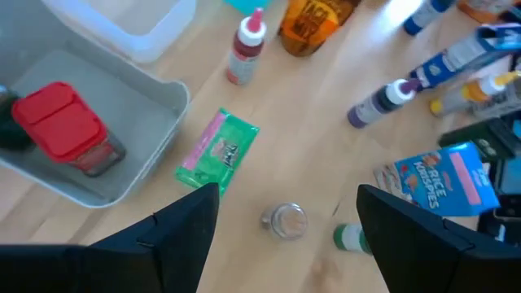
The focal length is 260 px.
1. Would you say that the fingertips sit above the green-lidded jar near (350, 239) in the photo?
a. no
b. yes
b
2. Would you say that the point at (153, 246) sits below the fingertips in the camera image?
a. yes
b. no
a
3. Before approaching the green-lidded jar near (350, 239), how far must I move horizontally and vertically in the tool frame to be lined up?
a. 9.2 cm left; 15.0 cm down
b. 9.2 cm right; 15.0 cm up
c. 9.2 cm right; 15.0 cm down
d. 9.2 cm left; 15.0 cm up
c
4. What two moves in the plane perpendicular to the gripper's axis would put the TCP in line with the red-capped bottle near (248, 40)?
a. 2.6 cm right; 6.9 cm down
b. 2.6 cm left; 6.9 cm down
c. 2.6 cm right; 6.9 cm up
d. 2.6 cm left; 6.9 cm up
d
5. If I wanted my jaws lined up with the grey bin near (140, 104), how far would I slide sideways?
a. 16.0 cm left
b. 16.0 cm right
a
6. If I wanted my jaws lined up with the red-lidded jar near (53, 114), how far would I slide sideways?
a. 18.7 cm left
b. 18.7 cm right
a
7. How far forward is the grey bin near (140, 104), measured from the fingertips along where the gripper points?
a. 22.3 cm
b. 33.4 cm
a
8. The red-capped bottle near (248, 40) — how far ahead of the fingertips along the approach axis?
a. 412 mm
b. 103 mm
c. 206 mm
c
